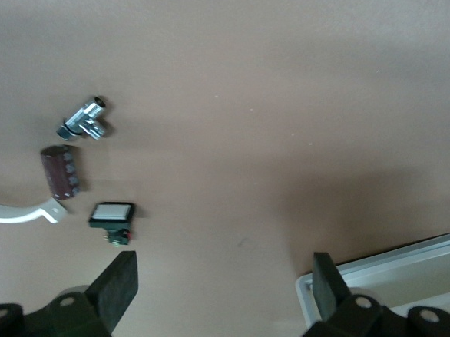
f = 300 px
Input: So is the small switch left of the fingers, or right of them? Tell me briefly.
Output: Left, no doubt.
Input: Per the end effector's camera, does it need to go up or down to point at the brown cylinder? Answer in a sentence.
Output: Shift up.
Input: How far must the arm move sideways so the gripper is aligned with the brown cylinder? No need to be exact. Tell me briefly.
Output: About 8 in to the left.
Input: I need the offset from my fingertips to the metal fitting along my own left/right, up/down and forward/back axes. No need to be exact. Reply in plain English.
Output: 6 in to the left, 3 in up and 7 in forward in the hand's frame.
